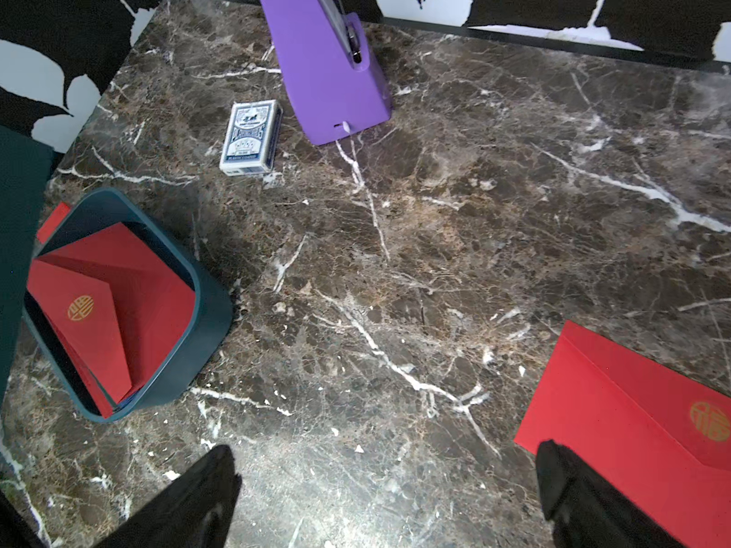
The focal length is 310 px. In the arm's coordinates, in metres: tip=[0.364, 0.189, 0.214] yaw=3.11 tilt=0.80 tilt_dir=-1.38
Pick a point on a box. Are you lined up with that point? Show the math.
Box: pixel (207, 308)
Spot straight below the gripper: (435, 413)
Error right in the image: about -0.219 m
Error up in the image: about 0.089 m
Image right, in the arm's axes = (cos(yaw), sin(yaw)) = (cos(3.11), sin(3.11)) = (-1.000, 0.032)
Image up, in the arm's axes = (-sin(yaw), cos(yaw)) = (-0.032, -1.000)
Move = error right * image right + error up * image up = -0.219 * (-1.000, 0.032) + 0.089 * (-0.032, -1.000) = (0.216, -0.096) m
Target = tip + move = (0.364, 0.189) + (0.216, -0.096) = (0.580, 0.093) m
Length of the move = sqrt(0.216^2 + (-0.096)^2) = 0.236 m
Lined up (within 0.02 m)? 0.236 >= 0.02, so no
